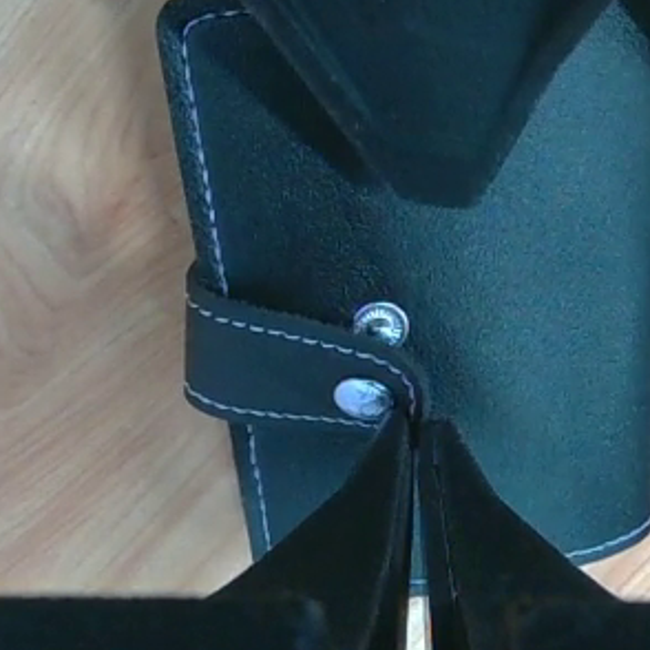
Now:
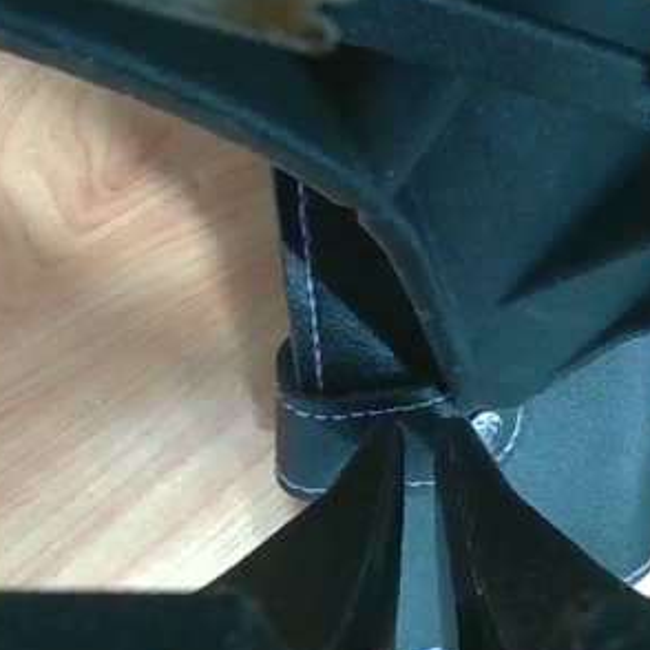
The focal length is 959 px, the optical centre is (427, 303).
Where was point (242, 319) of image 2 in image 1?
hidden
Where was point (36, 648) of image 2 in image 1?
on the gripper
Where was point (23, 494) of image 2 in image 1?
[82, 513]
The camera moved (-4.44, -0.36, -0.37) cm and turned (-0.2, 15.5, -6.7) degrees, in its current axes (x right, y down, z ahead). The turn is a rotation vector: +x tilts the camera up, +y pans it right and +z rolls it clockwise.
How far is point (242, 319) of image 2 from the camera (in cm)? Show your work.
In image 1: hidden, so can't triangulate
Depth ~ 15.5 cm
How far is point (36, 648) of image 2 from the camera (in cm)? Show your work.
In image 1: it moves with the camera, so can't triangulate
Depth ~ 3.3 cm
